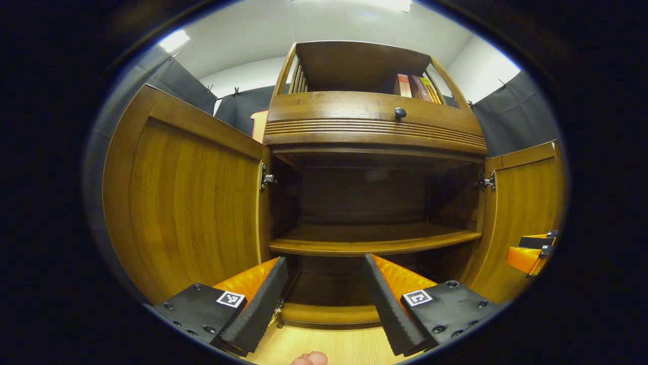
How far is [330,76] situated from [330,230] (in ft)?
2.662

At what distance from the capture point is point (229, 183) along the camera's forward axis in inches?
8.12

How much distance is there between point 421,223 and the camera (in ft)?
1.815

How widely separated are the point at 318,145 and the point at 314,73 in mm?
635

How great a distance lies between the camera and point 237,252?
0.697 feet

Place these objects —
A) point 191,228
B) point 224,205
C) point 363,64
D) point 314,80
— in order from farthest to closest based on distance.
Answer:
point 314,80 > point 363,64 > point 224,205 > point 191,228

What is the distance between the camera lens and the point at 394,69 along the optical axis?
1.771 feet

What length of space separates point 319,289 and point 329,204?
38.7 cm

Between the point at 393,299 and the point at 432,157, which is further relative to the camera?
the point at 432,157

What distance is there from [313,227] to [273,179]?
0.280 metres

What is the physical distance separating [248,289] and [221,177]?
16.6 centimetres

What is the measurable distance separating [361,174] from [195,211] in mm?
569

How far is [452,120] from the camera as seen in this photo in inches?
11.07

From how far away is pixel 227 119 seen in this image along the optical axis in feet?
2.997

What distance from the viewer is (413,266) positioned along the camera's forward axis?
59.4 cm

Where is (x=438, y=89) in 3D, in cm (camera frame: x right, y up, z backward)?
(46.4, 43.5, -41.6)

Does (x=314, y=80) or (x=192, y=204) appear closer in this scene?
(x=192, y=204)

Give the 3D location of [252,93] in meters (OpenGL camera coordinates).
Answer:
(-0.523, 0.765, -0.939)

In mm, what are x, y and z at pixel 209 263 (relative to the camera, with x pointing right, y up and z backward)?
(-145, -113, -145)

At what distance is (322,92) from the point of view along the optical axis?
0.323 m

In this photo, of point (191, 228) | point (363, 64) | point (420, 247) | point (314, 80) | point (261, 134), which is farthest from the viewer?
point (261, 134)

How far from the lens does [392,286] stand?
80 mm

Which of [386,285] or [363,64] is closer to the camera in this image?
[386,285]
